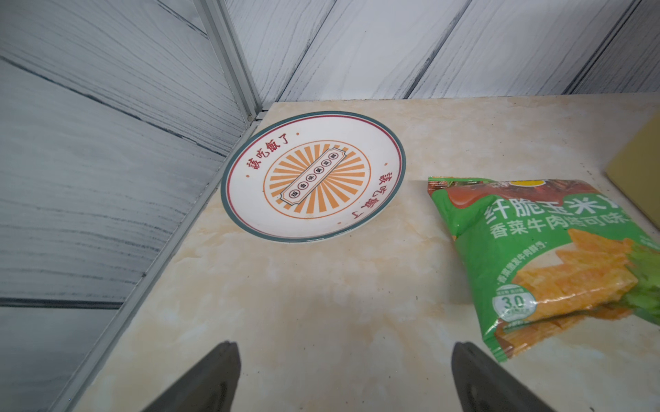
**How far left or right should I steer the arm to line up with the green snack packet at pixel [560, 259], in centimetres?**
12.7 centimetres to the right

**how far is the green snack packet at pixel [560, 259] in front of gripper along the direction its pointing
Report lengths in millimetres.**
45 millimetres

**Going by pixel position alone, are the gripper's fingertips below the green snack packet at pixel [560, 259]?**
yes

